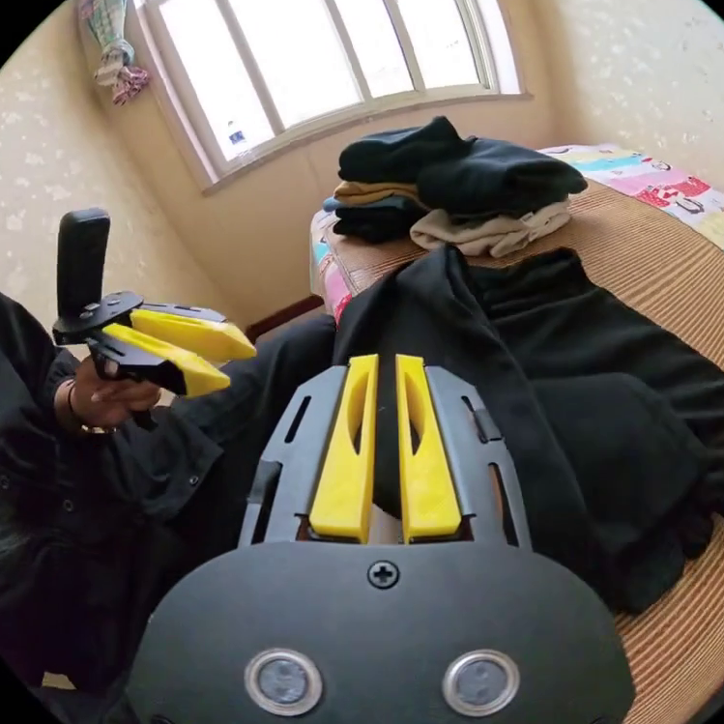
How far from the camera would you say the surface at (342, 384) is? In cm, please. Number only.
10.1

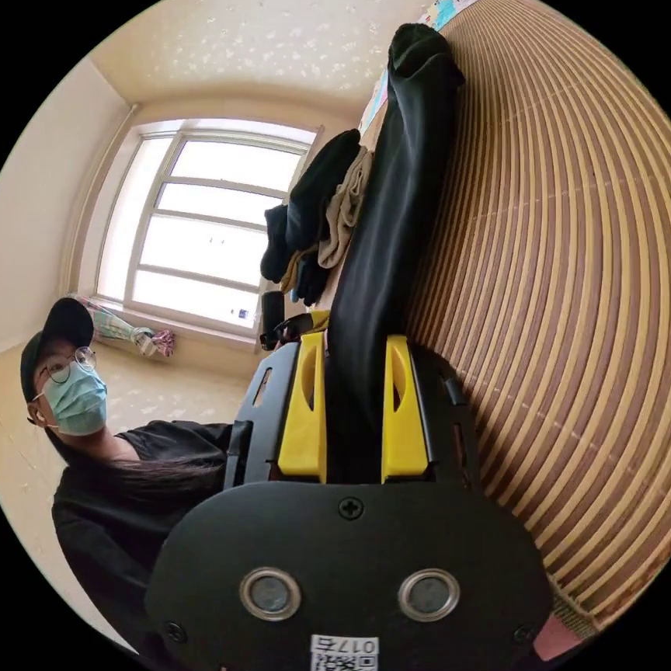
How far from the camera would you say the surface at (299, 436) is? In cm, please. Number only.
6.8

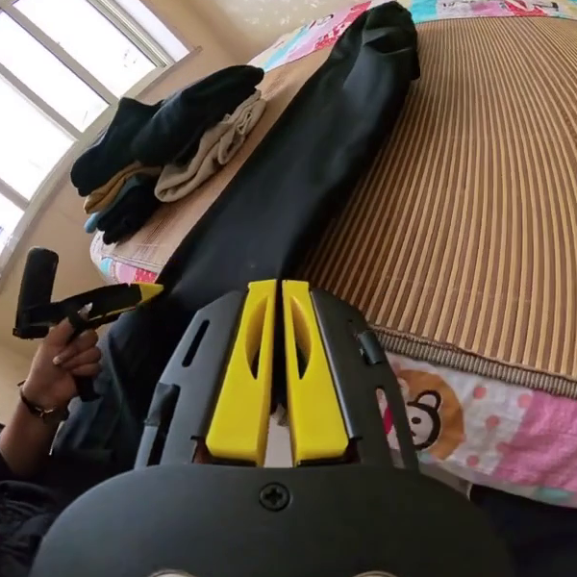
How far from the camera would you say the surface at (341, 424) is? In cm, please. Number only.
6.4

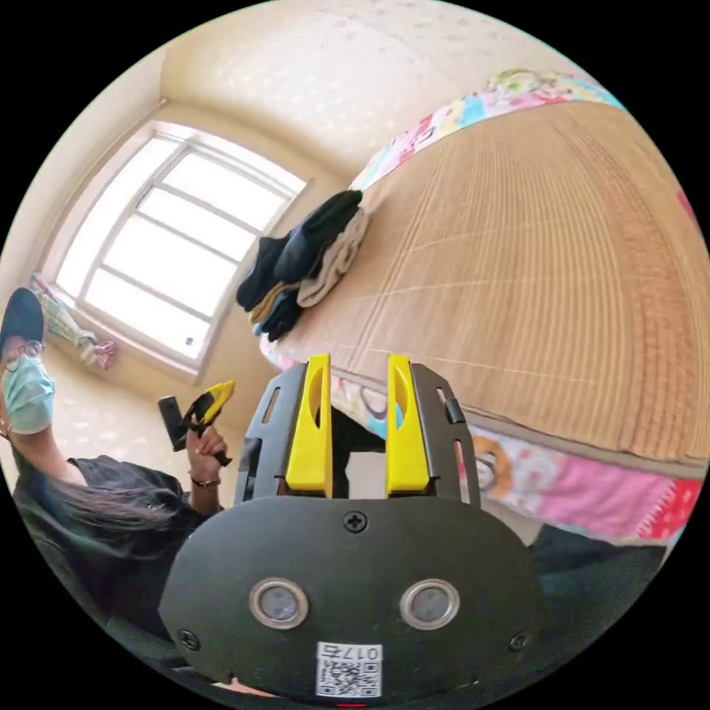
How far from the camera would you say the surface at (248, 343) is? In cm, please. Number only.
126.7

